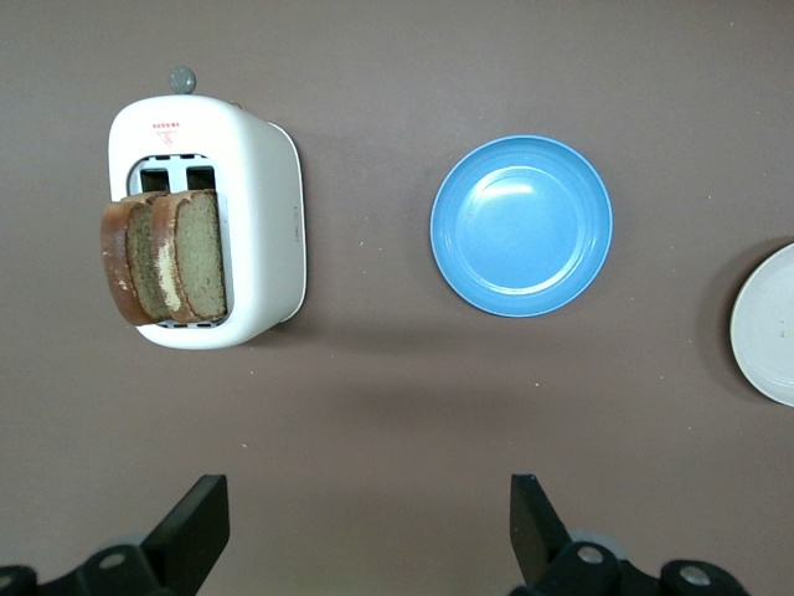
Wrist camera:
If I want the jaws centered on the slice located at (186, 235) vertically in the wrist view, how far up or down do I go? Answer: 9.6 cm up
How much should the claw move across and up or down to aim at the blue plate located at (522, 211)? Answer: 14.7 cm to the right, 13.2 cm up
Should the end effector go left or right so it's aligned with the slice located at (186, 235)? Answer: left
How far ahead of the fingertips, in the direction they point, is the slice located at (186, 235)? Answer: 21.1 cm
